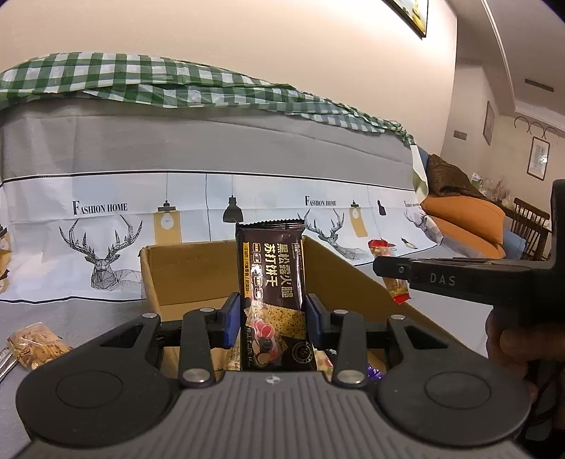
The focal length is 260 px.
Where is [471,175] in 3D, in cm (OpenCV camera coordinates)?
(260.6, -81.0, 269.1)

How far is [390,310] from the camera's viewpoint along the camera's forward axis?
330mm

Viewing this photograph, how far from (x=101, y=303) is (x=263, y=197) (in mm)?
486

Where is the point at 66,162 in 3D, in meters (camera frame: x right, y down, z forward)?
(-0.433, -0.154, 0.402)

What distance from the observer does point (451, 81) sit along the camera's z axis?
151.0cm

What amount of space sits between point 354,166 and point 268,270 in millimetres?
858

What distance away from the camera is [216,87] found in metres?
0.570

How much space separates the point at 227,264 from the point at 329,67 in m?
0.876

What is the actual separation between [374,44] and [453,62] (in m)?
1.267

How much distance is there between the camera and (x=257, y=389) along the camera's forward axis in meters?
0.057

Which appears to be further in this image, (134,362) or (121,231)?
(121,231)

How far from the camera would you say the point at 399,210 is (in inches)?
42.49

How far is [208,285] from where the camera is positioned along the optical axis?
0.397 metres

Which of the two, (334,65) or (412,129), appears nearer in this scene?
(334,65)

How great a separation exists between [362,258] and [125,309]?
0.636m

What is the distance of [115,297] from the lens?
37.8cm

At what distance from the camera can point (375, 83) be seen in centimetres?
101.5

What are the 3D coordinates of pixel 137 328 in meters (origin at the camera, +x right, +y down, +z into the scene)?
(-0.049, 0.033, 0.080)

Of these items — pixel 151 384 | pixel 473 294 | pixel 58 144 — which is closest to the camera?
pixel 151 384

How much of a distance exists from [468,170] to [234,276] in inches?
137.71

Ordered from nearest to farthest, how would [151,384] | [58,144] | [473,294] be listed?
[151,384] < [473,294] < [58,144]

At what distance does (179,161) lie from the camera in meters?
0.562

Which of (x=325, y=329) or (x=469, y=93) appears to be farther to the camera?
(x=469, y=93)
